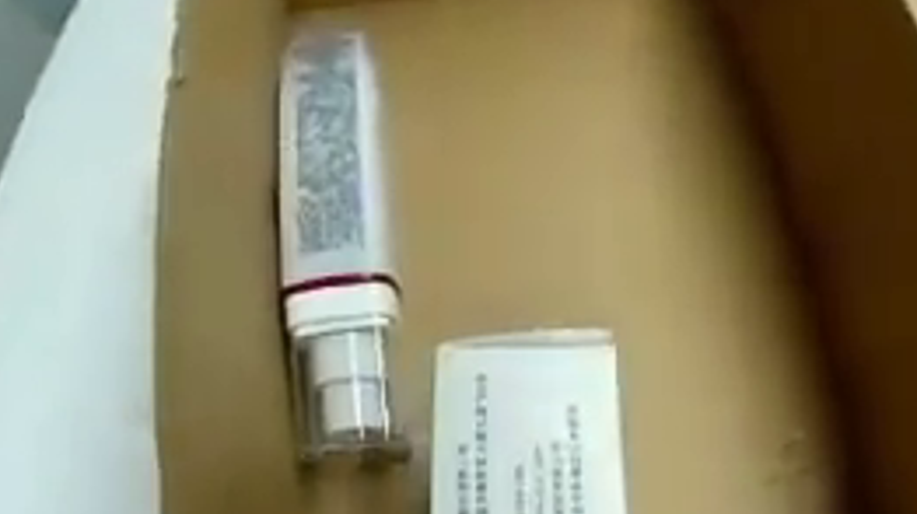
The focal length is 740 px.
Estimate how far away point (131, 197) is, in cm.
21.2
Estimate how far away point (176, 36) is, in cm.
12.8
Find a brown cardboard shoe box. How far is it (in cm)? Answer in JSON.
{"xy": [764, 106], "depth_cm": 21.1}
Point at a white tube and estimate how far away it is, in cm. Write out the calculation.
Pixel: (337, 257)
Edges: (282, 246), (391, 241)
Span in the image = √((391 − 282)² + (246 − 241)²) = 109 px
Real span ≈ 2.7 cm
Depth = focal length × real span / span in the image = 740 × 2.7 / 109 = 18.3 cm
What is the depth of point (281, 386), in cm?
17.0
